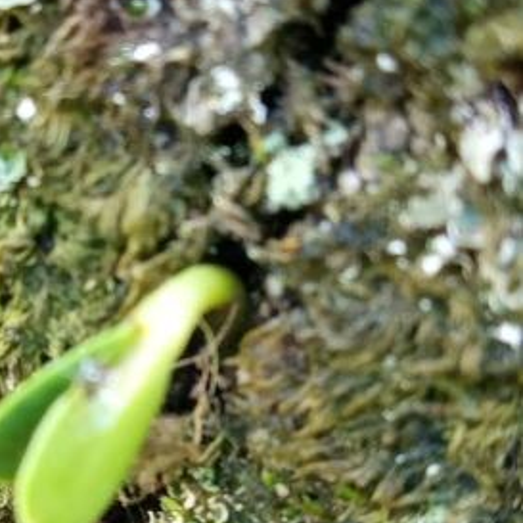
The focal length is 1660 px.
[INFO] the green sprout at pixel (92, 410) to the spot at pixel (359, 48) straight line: 23 mm
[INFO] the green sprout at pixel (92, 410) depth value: 82 mm
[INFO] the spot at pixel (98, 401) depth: 83 mm
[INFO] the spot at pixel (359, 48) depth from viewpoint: 84 mm
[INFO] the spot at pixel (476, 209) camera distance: 83 mm
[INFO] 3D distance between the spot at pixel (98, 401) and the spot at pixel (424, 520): 21 mm
